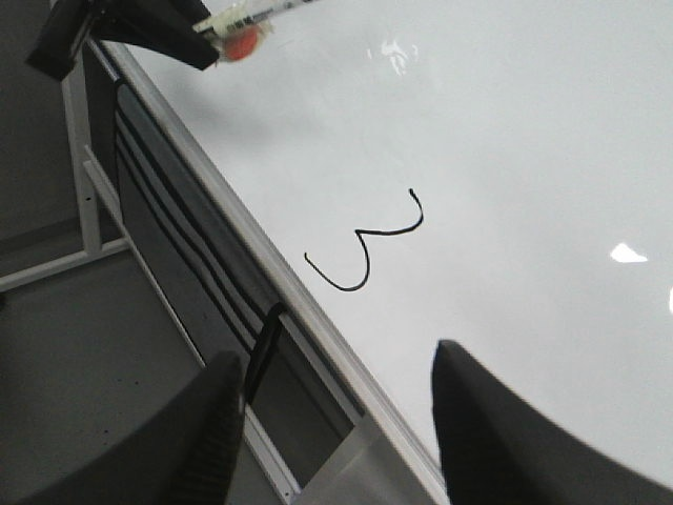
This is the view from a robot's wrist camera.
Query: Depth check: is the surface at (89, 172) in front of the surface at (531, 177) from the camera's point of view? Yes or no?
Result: no
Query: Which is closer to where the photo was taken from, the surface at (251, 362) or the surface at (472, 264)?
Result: the surface at (472, 264)
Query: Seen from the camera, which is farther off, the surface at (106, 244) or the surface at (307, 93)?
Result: the surface at (106, 244)
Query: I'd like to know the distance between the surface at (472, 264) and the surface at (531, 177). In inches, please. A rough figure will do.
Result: 3 inches
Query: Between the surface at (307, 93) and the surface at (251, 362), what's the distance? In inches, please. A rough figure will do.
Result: 13 inches
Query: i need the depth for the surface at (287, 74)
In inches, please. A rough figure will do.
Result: 17 inches
